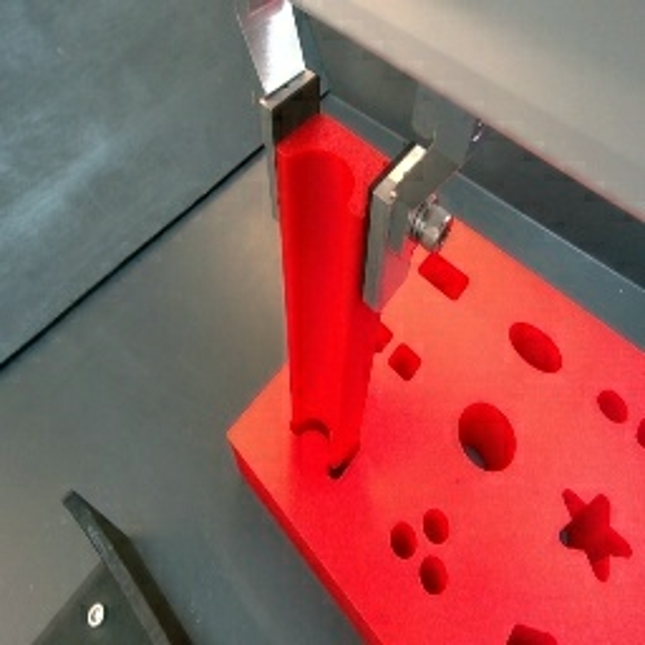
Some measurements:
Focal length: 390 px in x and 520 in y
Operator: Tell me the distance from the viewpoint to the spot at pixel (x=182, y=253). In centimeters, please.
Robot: 38 cm.
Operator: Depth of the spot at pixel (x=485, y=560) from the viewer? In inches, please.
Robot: 8 in.
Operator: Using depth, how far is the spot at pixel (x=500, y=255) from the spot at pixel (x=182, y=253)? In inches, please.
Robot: 11 in.
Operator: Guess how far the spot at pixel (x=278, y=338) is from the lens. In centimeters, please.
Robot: 34 cm.
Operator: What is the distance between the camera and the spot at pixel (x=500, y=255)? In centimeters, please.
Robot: 31 cm.
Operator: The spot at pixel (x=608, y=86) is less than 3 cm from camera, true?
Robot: No.
